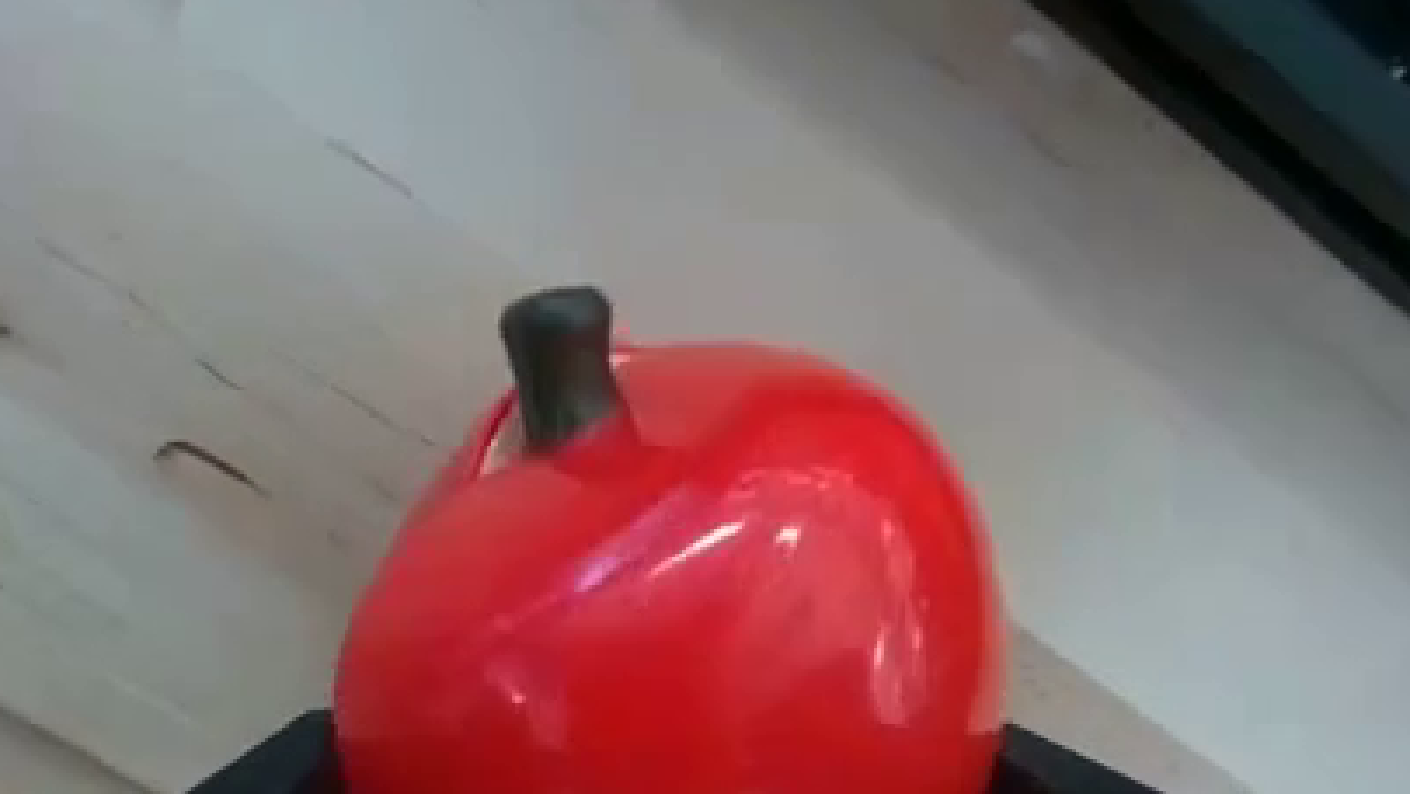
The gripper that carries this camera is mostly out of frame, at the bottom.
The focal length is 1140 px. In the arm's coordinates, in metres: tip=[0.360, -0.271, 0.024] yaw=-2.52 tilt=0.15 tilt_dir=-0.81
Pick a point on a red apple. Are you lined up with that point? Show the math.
Red apple: pixel (659, 746)
Going straight down, the gripper lands at: (680, 757)
Gap right in the image ~ -0.003 m
Gap up in the image ~ 0.011 m
Image right, in the arm's axes = (cos(yaw), sin(yaw)) = (cos(-2.52), sin(-2.52)) = (-0.813, -0.582)
Image up, in the arm's axes = (-sin(yaw), cos(yaw)) = (0.582, -0.813)
Move = gap right * image right + gap up * image up = -0.003 * (-0.813, -0.582) + 0.011 * (0.582, -0.813) = (0.009, -0.007) m
New position = tip + move = (0.360, -0.271) + (0.009, -0.007) = (0.369, -0.278) m
Length of the move = sqrt(0.009**2 + (-0.007)**2) = 0.011 m
Lined up (within 0.02 m)? 0.011 < 0.02, so yes
